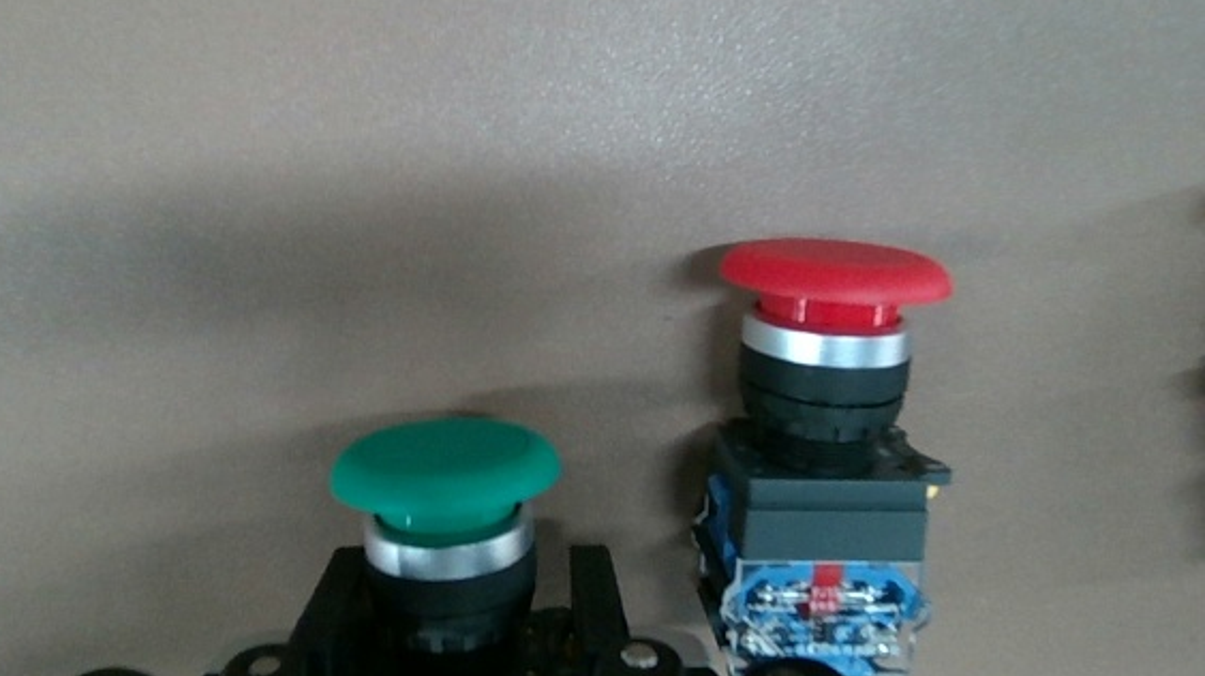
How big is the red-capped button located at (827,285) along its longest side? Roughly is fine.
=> Around 34 mm, longest side.
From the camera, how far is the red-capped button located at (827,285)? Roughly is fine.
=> Roughly 135 mm from the viewpoint.
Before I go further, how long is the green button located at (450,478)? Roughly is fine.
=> About 37 mm, I think.
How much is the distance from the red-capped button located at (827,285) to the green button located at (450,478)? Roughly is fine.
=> The distance is about 69 mm.
